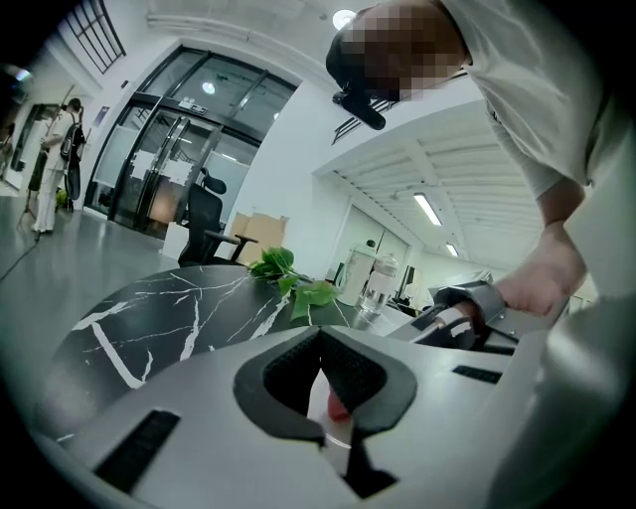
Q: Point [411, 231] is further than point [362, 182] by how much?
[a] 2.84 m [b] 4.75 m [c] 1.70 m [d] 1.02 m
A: c
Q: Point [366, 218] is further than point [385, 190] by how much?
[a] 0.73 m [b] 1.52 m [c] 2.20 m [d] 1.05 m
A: d
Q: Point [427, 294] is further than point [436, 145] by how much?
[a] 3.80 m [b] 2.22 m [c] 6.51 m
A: a
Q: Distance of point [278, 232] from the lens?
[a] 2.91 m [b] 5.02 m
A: a
